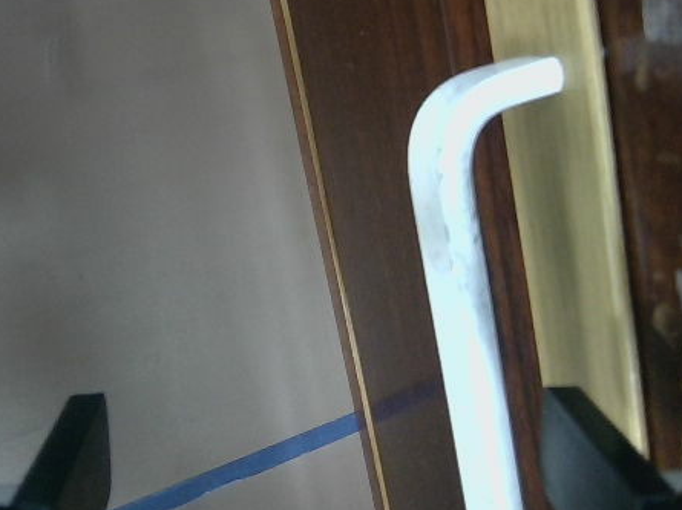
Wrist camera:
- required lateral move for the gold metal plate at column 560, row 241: Right.
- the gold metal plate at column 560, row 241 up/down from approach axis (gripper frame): Up: 3.8 cm.
